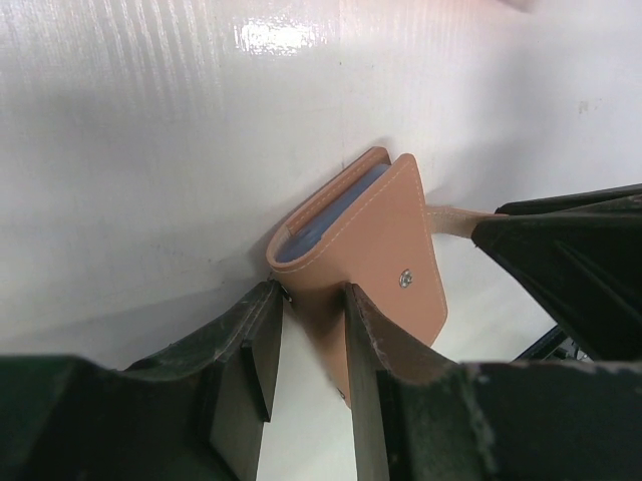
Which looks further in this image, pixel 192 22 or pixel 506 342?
pixel 506 342

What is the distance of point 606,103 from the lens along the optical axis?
311 mm

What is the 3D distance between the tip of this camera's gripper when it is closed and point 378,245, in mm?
34

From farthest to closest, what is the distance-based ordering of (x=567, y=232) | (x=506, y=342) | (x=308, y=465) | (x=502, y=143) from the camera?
(x=506, y=342)
(x=502, y=143)
(x=308, y=465)
(x=567, y=232)

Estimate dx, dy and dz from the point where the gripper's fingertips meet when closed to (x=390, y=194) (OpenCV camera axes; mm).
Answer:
(33, -35, 11)

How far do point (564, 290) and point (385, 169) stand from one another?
8.9 cm

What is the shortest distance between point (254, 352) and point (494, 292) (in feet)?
0.76

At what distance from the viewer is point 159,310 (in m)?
0.13

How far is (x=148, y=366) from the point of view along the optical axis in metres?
0.07

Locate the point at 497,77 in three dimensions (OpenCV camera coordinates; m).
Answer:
(0.095, -0.089, 0.211)

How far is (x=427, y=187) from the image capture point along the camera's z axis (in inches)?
7.79

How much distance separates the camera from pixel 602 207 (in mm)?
162

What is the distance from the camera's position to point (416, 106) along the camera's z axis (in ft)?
0.58

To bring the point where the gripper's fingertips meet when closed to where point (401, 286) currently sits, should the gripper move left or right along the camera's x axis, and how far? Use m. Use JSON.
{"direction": "right", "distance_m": 0.041}

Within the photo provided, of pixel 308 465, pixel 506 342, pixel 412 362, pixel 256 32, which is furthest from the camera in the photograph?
pixel 506 342

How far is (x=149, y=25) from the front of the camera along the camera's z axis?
10.6 cm

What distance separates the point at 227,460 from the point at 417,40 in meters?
0.17

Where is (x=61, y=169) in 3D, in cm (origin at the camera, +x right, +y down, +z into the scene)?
(-6.8, -1.9, 10.3)

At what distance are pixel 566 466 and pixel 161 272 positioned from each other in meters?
0.12

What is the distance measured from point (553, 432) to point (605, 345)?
156 mm

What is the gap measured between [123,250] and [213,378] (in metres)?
0.07

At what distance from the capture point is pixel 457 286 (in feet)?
0.80

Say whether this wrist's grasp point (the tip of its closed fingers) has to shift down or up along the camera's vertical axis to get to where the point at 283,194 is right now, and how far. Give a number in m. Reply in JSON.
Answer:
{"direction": "up", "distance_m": 0.034}

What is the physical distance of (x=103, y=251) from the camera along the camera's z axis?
0.11m

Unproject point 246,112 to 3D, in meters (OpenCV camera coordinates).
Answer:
(-0.025, -0.043, 0.130)

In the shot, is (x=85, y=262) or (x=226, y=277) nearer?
(x=85, y=262)

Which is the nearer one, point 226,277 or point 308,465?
point 226,277
